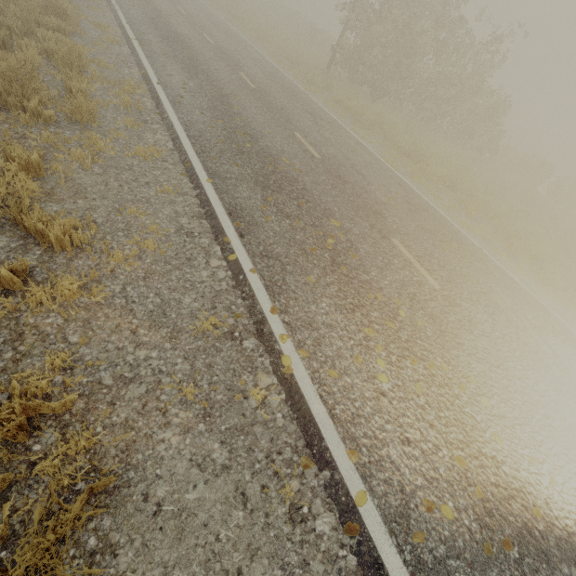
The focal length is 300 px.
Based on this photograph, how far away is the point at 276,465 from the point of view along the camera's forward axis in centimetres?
294

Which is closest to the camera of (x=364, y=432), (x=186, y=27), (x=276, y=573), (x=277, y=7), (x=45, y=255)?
(x=276, y=573)

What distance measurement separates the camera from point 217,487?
267cm

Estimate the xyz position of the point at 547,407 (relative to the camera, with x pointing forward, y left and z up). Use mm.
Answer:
(4489, -3984, -1832)

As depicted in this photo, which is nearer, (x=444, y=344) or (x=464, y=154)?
(x=444, y=344)

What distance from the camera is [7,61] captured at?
5.13 m

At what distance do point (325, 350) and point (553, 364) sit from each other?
4652 mm

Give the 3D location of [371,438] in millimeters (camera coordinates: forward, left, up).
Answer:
(3284, -928, -1673)

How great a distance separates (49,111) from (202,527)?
6936mm

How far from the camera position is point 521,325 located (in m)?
5.97

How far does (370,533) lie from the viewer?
269 cm

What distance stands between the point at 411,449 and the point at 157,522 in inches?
103

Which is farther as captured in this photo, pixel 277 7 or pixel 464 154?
pixel 277 7

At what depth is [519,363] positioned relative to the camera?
5018 millimetres

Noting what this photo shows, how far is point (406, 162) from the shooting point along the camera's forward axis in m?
12.1

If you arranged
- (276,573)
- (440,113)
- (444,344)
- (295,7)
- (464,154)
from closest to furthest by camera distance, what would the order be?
(276,573) → (444,344) → (464,154) → (440,113) → (295,7)

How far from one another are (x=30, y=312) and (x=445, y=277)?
6.77 m

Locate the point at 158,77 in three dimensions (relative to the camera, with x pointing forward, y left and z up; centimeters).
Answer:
(866, 372, 605)

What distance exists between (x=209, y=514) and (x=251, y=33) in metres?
26.8

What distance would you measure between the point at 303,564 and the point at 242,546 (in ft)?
1.79

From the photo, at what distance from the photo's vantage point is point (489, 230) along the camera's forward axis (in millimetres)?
9792

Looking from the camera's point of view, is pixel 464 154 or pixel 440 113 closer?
pixel 464 154
